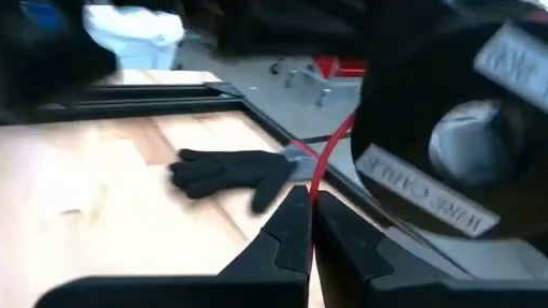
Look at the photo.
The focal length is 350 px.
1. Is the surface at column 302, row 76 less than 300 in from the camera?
Yes.
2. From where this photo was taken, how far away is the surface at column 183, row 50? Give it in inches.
129 in.
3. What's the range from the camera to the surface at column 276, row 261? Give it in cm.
6 cm.
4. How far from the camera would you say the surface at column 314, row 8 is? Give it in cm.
10 cm.
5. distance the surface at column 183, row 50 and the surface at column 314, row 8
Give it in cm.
341 cm.
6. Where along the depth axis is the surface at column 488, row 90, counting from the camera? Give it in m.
0.08 m.
